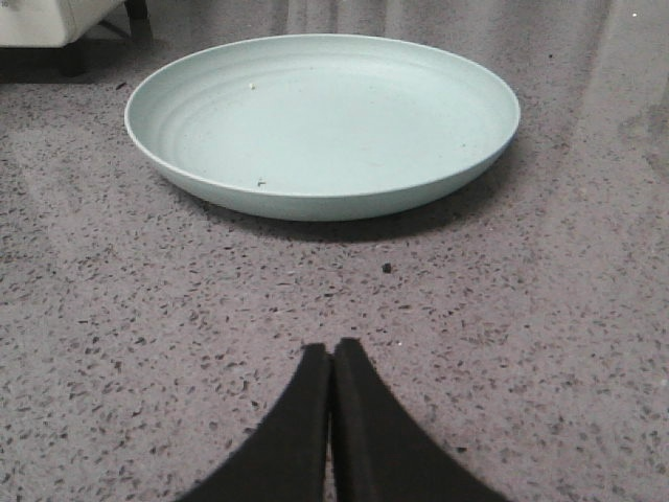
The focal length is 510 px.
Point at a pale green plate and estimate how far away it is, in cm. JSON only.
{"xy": [317, 128], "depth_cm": 29.1}
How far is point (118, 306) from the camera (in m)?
0.186
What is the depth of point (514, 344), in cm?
17.3
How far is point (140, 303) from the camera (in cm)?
18.7
